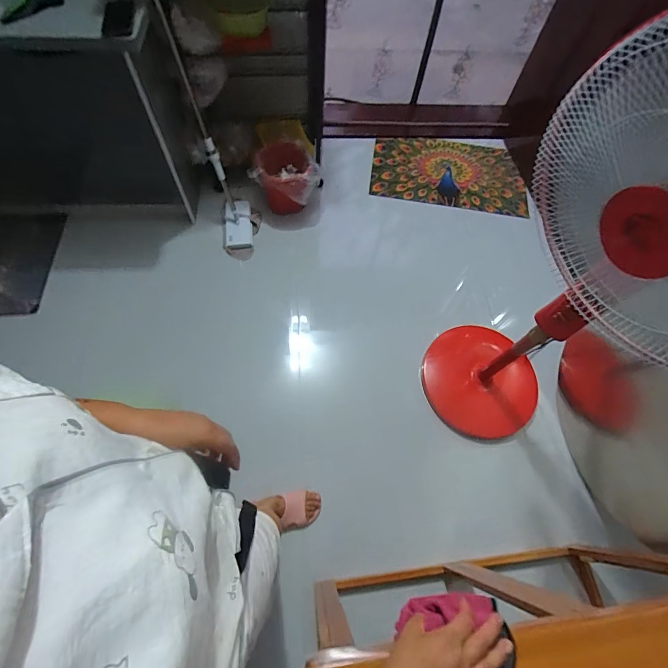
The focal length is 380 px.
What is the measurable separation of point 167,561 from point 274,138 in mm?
1717

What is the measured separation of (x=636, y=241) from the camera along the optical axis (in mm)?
525

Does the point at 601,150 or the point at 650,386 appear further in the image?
the point at 650,386

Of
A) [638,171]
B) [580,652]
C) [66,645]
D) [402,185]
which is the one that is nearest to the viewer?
[66,645]

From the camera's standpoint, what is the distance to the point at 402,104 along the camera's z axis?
233.5 cm

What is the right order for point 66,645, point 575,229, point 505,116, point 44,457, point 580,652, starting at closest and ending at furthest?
point 66,645
point 44,457
point 580,652
point 575,229
point 505,116

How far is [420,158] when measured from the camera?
2036 mm

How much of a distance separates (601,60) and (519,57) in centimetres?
215.8

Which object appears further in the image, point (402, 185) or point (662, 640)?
point (402, 185)

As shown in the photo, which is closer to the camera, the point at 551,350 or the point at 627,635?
the point at 627,635

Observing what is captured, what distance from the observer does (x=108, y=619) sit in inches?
7.65

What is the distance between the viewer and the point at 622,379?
1470 mm

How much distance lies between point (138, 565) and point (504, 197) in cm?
217.7

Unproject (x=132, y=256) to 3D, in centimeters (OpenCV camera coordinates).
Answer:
(-96.7, -38.4, 180.2)

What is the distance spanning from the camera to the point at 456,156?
2059 millimetres

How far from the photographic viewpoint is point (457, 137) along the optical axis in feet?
6.990

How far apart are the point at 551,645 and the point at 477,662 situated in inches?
4.55

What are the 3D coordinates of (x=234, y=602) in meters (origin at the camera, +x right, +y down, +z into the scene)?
(-0.095, 0.255, 0.381)

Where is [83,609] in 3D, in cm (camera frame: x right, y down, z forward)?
(-11.6, 12.7, 18.5)

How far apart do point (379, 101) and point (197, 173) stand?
1.292m

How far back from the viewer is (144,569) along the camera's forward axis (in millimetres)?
221

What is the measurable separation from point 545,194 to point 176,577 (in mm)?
817

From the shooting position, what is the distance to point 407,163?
6.564 feet
